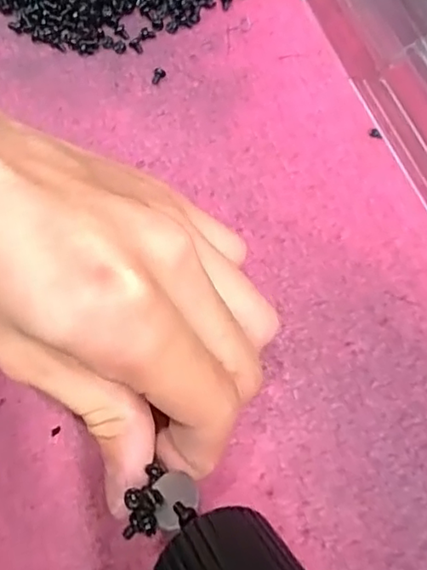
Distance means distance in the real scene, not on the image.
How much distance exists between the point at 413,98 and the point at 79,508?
200 millimetres

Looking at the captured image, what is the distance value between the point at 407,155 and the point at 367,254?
45mm

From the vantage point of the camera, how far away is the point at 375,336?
244mm

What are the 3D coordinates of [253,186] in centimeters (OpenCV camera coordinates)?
(1.6, -4.0, 23.5)

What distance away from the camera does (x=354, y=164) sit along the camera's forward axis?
9.68 inches

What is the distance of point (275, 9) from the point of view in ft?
0.787

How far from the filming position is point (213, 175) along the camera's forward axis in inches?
9.07

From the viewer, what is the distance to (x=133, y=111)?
0.224m

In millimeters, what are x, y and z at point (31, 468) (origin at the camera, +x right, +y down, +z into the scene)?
(-63, 60, 210)

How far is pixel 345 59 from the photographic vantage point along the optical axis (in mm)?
247

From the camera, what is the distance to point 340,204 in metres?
0.243

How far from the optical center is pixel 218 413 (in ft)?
0.543

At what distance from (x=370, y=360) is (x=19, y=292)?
14.4 centimetres

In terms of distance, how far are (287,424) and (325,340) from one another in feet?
0.107

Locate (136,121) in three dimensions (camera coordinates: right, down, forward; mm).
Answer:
(-30, -65, 223)

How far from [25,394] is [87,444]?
2.7cm

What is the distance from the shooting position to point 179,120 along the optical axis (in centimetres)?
22.7

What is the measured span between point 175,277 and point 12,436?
9.6cm
